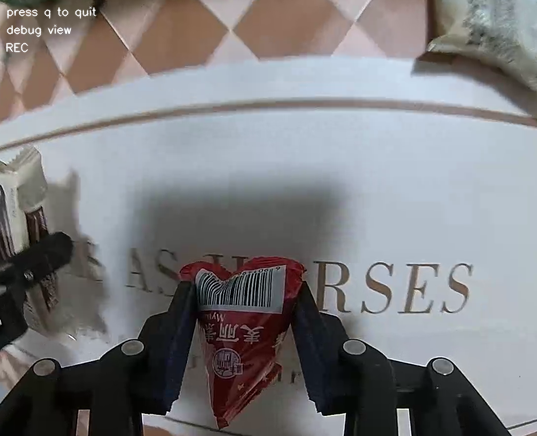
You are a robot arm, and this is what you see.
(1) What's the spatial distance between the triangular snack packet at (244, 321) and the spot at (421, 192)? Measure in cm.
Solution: 9.5cm
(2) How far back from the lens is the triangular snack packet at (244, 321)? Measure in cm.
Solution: 10.1cm
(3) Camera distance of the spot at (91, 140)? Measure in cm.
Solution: 15.1cm
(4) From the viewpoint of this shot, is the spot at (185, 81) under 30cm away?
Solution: yes
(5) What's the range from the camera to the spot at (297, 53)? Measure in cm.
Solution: 12.1cm
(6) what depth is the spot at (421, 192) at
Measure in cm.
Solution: 12.7cm
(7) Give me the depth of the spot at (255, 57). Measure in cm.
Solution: 12.4cm
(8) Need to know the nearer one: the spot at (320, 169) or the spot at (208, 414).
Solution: the spot at (320, 169)
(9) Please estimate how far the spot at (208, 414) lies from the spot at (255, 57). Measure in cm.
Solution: 23.2cm
